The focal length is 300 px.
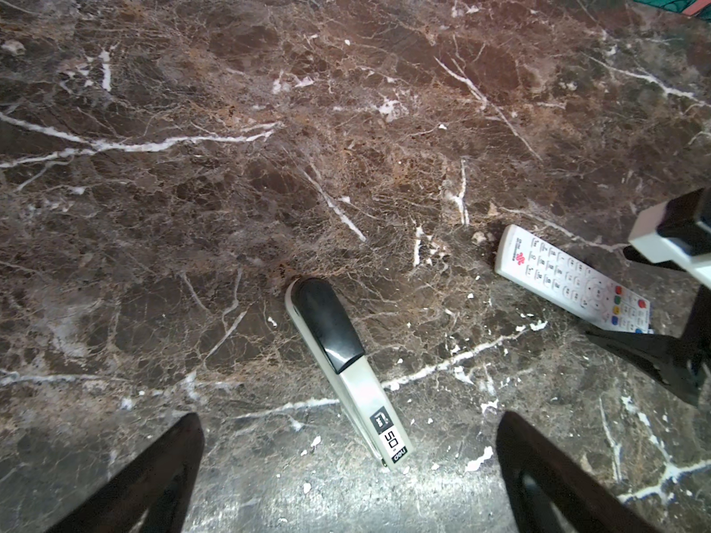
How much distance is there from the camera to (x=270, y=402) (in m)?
0.241

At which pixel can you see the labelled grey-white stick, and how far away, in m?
[345, 364], 0.208 m

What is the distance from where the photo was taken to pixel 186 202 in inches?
9.97

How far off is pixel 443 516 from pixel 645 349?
207mm

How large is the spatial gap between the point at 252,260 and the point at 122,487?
0.663 ft

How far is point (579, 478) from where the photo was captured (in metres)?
0.069

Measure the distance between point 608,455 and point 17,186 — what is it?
0.566 m

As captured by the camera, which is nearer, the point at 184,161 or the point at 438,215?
the point at 184,161

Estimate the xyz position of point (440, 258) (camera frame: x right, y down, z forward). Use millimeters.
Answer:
(84, -8, 301)

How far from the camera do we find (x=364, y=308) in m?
0.273

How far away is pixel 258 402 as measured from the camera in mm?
239

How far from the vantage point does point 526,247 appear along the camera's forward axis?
0.998 feet

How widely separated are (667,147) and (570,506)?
546 mm

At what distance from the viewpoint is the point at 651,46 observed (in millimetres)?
449

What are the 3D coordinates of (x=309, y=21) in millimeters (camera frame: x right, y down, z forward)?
(-50, -249, 317)

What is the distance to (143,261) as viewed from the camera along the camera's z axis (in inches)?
9.34
